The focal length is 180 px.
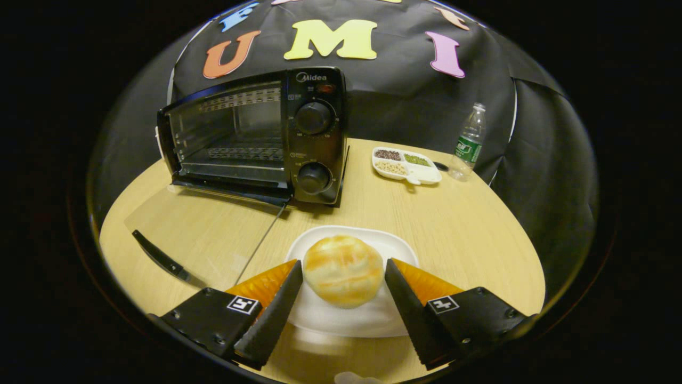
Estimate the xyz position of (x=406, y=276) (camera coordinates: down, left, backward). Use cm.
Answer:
(7.0, -4.9, -10.8)

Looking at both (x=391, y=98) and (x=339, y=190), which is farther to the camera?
(x=391, y=98)

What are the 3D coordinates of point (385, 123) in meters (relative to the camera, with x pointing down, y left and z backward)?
(-0.293, -0.158, -0.548)

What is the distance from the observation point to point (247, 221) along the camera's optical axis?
0.211 metres

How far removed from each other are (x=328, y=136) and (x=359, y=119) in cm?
44.9

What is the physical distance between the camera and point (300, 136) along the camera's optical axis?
0.556ft

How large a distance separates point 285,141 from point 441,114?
0.626 m

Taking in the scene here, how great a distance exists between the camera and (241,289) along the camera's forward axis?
81 millimetres

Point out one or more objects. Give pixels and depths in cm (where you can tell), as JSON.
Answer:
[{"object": "black electric oven", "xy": [256, 138]}, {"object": "white plate", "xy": [373, 238], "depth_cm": 20.3}, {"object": "water bottle", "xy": [469, 141]}, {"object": "handle", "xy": [160, 256]}, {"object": "round golden bun", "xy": [342, 270], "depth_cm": 11.6}]

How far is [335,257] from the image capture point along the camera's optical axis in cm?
12.2

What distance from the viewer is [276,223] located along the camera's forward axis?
217 mm

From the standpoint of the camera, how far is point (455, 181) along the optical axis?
35.0cm

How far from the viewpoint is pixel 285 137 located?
0.173 metres

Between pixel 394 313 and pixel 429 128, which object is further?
pixel 429 128

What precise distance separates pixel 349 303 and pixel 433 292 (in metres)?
0.066

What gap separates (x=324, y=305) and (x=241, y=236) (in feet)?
0.471

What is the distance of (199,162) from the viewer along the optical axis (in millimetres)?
250

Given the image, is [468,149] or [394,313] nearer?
[394,313]
